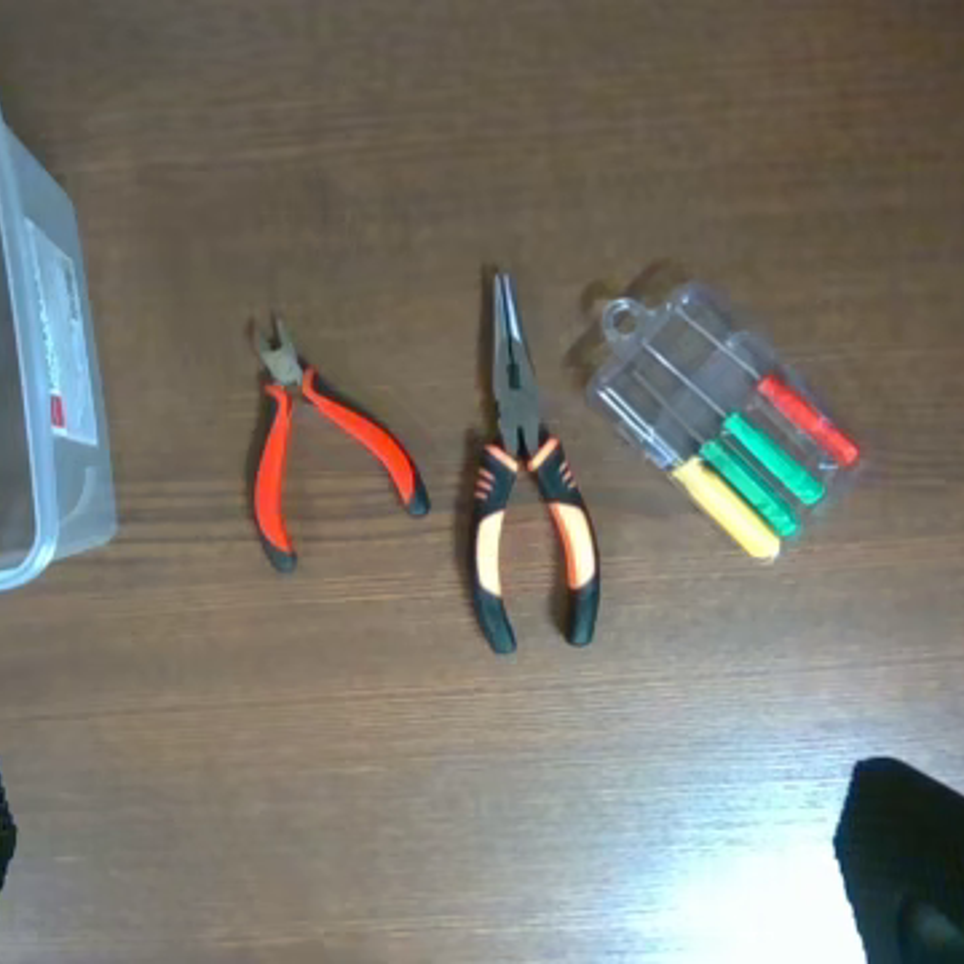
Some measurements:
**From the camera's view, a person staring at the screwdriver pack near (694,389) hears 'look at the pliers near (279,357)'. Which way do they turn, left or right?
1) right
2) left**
2

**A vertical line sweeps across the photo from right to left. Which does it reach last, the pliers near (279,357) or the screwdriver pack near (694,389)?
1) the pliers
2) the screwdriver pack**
1

